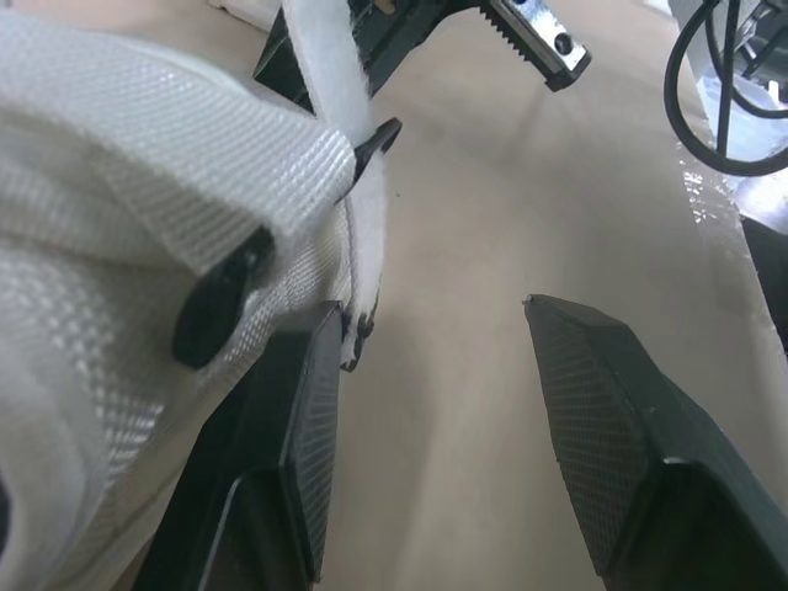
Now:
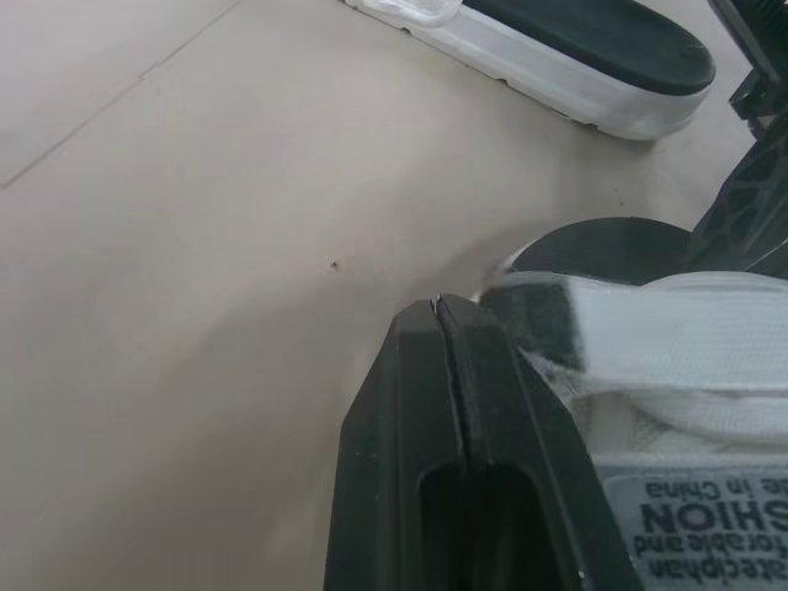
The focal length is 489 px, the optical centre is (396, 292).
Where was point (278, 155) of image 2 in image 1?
out of view
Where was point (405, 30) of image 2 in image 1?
out of view
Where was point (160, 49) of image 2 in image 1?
out of view
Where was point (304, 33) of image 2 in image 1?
out of view
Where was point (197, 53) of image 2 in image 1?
out of view
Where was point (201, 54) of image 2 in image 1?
out of view
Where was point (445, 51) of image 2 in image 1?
out of view
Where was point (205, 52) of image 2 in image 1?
out of view
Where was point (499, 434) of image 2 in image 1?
on the gripper
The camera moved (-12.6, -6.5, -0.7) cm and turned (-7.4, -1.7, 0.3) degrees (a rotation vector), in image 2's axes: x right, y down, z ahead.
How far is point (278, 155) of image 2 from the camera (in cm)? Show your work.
Match in image 1: out of view, so can't triangulate
Estimated depth ~ 16.5 cm
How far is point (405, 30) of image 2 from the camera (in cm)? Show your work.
Match in image 1: out of view, so can't triangulate
Estimated depth ~ 21.6 cm
